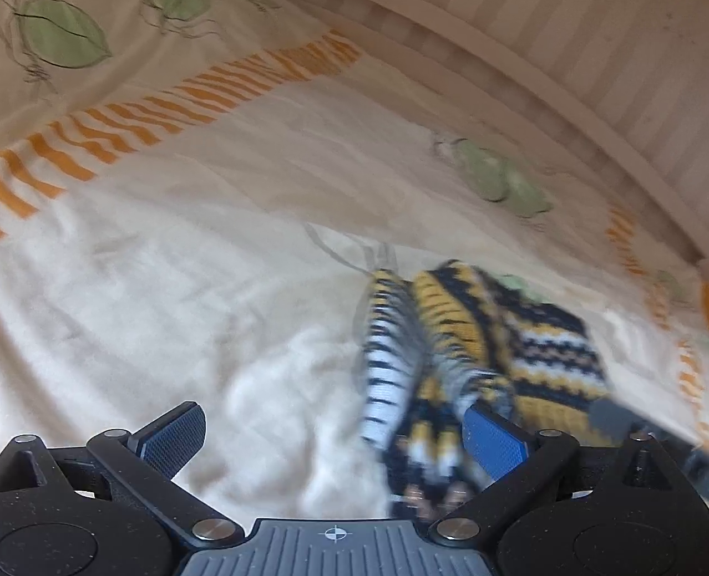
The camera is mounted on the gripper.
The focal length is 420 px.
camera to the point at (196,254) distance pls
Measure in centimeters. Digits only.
24.1
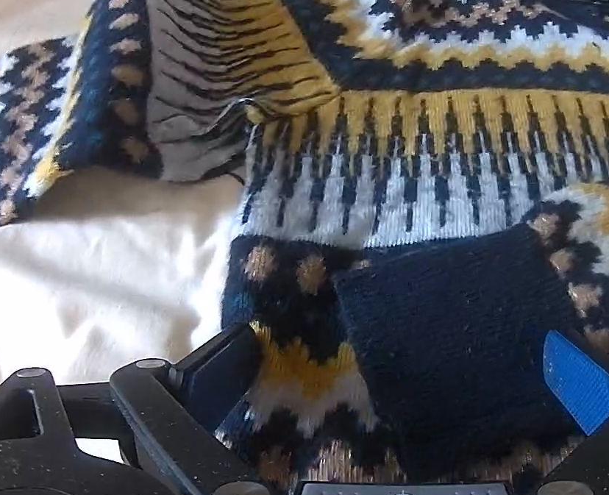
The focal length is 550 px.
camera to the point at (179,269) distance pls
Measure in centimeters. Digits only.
18.0
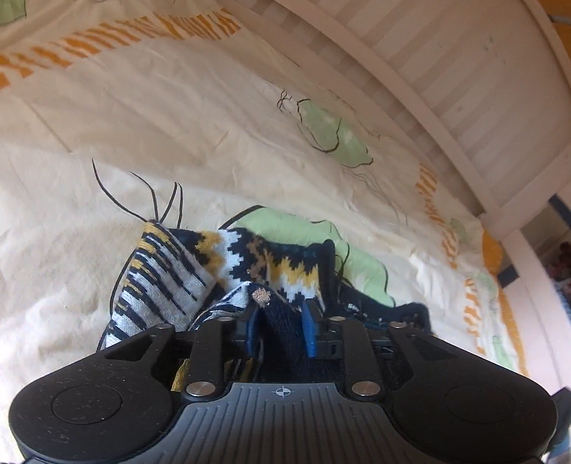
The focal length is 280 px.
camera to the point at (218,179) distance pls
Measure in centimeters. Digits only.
24.6
